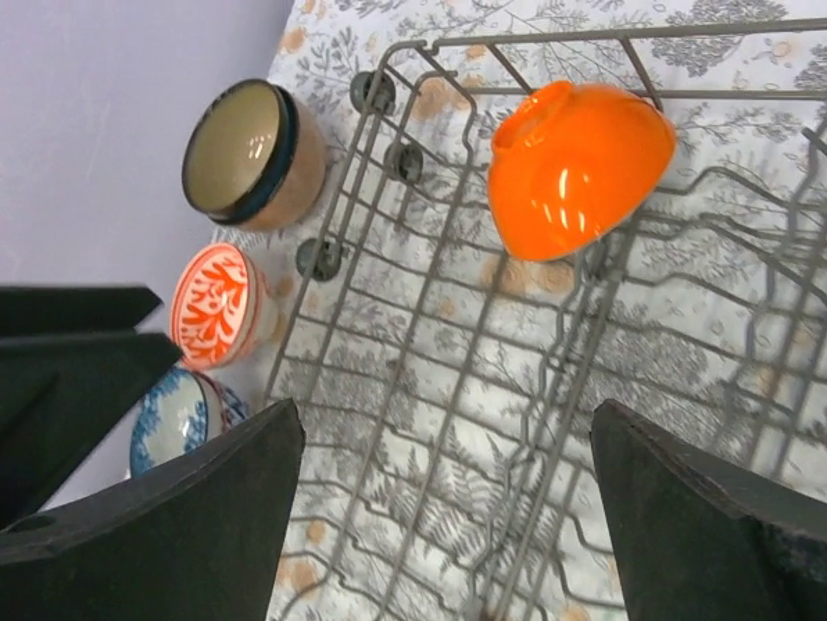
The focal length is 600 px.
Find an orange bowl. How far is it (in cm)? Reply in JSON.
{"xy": [583, 146], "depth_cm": 30.9}
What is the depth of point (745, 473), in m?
0.096
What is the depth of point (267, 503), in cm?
12.2
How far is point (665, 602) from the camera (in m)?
0.100
